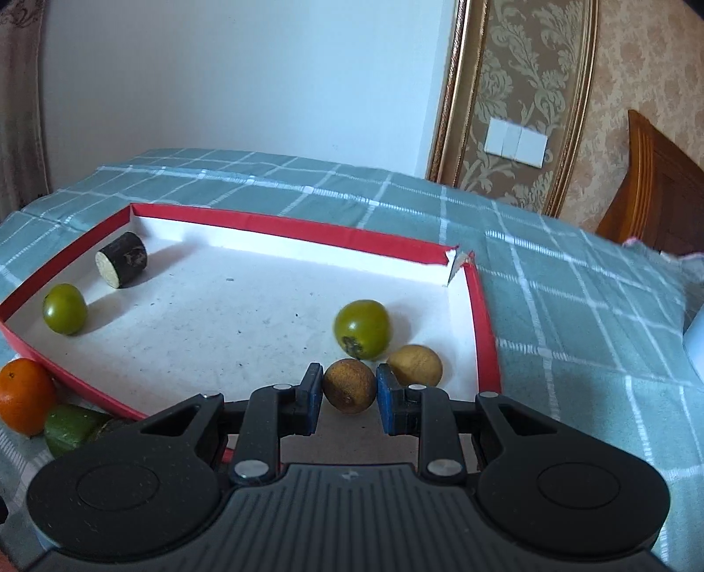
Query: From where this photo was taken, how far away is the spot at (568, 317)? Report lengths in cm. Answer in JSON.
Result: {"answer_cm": 26.0}
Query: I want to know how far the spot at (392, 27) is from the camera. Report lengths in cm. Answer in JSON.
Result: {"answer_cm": 59.3}
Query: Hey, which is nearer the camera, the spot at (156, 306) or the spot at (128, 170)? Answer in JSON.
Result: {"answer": "spot at (156, 306)"}
